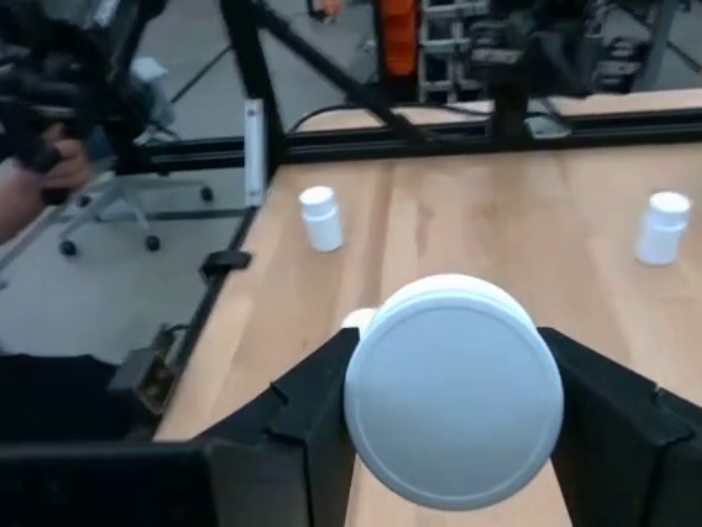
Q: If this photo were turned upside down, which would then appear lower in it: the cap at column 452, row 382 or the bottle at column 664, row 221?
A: the bottle
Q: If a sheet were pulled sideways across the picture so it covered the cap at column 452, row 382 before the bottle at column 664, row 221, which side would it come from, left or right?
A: left
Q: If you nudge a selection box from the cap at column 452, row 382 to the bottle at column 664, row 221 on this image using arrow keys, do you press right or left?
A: right
